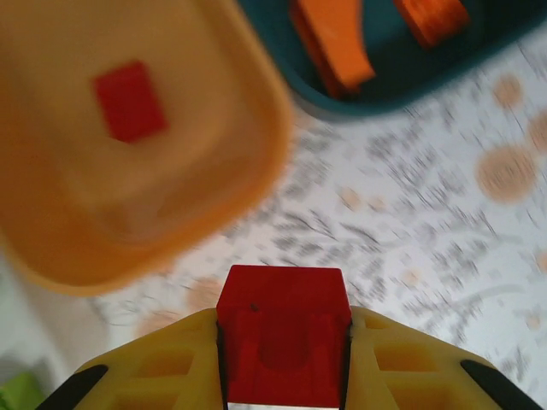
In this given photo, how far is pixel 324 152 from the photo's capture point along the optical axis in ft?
0.740

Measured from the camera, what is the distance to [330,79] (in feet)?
0.673

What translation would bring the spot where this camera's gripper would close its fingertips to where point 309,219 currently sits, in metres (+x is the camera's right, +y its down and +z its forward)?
(0.021, -0.025, 0.132)

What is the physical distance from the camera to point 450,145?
22.3 centimetres

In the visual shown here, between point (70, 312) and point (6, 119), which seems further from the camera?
point (70, 312)

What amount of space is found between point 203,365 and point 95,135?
21.1 cm

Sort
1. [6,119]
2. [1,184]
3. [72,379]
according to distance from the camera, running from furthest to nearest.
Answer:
[6,119] > [1,184] > [72,379]

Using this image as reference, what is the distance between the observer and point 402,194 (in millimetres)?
224

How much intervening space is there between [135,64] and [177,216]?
10.4cm

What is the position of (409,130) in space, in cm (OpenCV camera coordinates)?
(9.0, -5.1, 22.4)

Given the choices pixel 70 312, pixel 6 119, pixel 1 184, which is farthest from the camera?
pixel 70 312

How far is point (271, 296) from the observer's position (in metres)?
0.081

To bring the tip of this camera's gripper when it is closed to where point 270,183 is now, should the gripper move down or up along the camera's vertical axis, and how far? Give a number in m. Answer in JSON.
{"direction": "up", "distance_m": 0.045}

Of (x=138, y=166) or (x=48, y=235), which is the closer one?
(x=48, y=235)

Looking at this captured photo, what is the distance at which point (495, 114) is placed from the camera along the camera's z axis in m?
0.223

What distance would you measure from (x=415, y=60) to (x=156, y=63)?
0.570ft

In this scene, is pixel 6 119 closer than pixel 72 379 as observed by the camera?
No

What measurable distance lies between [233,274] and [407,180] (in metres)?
0.171

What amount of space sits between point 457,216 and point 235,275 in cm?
18.9

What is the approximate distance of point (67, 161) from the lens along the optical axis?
8.74 inches

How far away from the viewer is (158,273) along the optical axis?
0.228m

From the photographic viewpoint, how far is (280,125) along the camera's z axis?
6.37 inches

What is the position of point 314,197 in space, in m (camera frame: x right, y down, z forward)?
(0.026, -0.005, 0.226)

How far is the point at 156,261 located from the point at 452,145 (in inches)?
7.87

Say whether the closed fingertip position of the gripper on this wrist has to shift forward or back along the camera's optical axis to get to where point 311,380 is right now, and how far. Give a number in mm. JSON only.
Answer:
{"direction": "back", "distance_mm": 20}

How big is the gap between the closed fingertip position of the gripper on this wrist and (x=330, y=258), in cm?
13.7

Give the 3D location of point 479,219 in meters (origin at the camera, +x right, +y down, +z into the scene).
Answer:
(0.138, 0.009, 0.223)
